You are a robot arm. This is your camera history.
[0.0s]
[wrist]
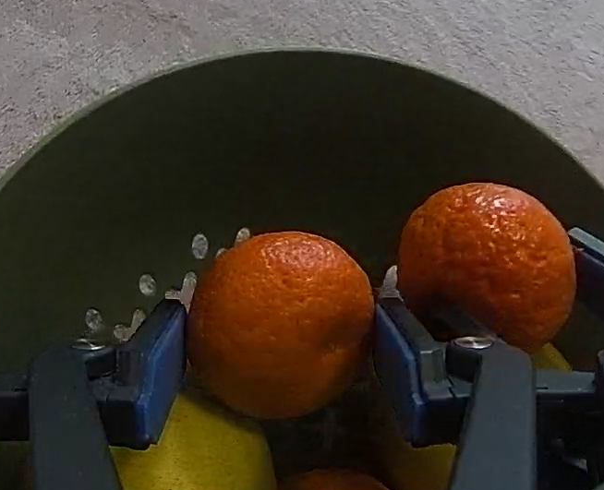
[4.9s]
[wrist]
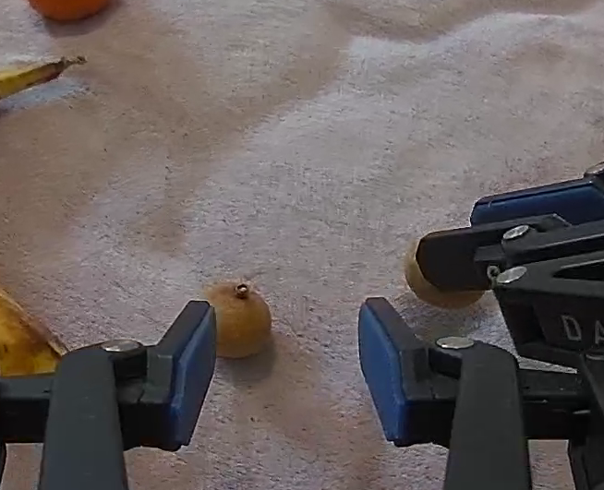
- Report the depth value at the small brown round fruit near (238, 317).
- Around 21.6cm
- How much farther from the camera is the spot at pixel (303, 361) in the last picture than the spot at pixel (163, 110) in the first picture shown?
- 6.8cm
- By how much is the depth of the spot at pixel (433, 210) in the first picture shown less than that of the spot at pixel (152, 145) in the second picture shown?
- 10.3cm
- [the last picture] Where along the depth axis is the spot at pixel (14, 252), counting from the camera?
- Around 23.6cm
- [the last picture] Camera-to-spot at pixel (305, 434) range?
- Around 21.8cm
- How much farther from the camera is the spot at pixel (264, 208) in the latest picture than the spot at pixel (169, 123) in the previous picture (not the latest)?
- 9.2cm
